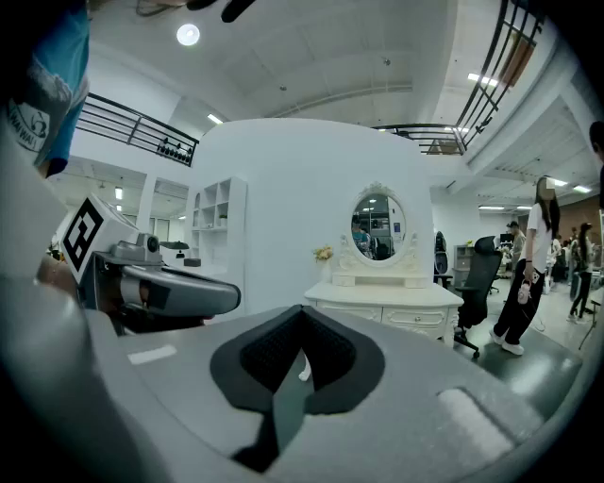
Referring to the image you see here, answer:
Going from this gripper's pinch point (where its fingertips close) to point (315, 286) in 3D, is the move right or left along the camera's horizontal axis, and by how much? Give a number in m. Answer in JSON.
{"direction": "right", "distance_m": 0.112}

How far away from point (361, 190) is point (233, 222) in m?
1.401

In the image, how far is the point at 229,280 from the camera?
152.1 cm

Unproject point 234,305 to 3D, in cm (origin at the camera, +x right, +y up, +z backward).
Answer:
(-5.7, -5.7, -10.9)

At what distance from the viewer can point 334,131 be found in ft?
4.187

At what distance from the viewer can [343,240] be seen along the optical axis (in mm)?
1194

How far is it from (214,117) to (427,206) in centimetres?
579.2

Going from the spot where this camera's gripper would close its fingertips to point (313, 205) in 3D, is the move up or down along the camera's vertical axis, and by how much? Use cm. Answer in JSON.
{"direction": "up", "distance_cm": 37.2}

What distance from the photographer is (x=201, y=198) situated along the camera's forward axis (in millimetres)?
1840

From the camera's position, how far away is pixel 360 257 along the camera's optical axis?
1.123 meters

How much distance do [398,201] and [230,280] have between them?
187.0 centimetres

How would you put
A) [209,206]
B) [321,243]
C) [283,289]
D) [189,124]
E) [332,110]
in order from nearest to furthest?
[321,243] → [283,289] → [209,206] → [189,124] → [332,110]

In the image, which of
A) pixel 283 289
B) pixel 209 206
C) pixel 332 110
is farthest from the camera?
pixel 332 110

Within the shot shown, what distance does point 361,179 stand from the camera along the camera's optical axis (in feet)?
3.780

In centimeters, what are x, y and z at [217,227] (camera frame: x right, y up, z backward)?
(-103.0, 13.1, -159.8)

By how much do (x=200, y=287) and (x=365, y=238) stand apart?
1.222 m

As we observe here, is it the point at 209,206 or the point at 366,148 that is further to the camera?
the point at 209,206

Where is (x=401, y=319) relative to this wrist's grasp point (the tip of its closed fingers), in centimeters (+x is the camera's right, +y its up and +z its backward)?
(56.9, -40.4, -54.1)

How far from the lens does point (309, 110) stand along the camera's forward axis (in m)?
4.065

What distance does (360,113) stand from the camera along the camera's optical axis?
385.1cm

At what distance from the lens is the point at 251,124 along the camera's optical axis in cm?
185.2

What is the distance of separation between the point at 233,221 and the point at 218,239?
0.443 meters

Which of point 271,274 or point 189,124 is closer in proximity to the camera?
point 271,274

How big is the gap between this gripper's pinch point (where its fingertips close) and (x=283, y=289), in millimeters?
1421

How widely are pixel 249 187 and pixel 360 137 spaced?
1409 mm

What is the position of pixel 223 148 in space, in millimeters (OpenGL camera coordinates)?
(-1390, 1592, -2097)
